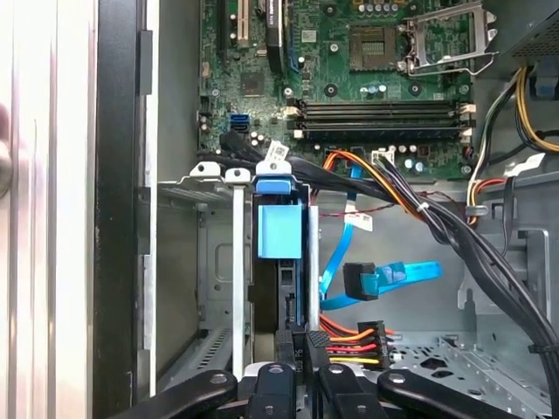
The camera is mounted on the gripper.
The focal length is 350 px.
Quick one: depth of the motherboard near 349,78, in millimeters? approx. 312 mm
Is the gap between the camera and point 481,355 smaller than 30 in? yep
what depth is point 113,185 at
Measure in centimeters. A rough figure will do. approx. 16 cm
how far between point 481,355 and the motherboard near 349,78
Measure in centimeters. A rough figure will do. approx. 26 cm
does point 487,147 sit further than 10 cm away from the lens yep
